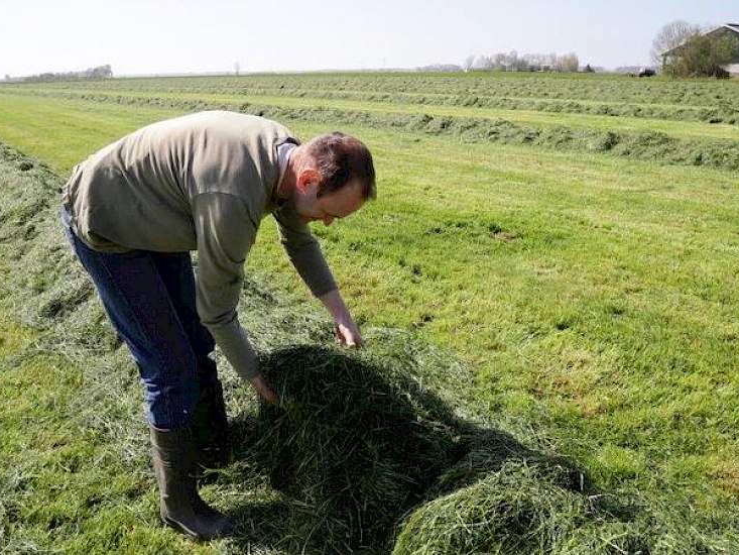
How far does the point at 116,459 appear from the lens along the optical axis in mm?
3593

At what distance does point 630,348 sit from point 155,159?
380 centimetres

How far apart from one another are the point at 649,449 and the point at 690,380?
94 centimetres

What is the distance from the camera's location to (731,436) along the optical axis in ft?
12.5

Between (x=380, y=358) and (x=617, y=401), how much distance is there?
5.45 ft

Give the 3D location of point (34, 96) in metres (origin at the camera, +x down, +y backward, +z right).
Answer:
(-15.24, -54.42, -28.15)

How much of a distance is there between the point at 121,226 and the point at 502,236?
5824 millimetres

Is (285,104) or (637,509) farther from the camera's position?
(285,104)

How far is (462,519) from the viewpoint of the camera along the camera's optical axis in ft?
8.62

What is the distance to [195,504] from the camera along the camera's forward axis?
3.11m

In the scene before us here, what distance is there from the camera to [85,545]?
9.92 feet

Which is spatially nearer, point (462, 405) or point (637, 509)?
point (637, 509)

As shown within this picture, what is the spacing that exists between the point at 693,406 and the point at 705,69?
48.7 m

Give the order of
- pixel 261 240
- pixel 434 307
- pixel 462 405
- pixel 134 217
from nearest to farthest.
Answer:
pixel 134 217 < pixel 462 405 < pixel 434 307 < pixel 261 240

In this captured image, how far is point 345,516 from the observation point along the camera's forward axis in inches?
120

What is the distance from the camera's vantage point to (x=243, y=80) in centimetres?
7165

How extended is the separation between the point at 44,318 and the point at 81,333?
723mm

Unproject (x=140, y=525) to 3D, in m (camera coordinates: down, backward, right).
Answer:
(1.21, -3.16, -1.12)

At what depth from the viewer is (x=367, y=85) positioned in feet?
156

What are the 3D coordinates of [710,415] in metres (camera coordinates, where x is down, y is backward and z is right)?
(0.88, -4.01, 2.17)

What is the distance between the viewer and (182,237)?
2.59 metres

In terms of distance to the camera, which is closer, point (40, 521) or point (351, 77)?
point (40, 521)

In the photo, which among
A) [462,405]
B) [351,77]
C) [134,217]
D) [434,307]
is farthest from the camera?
[351,77]
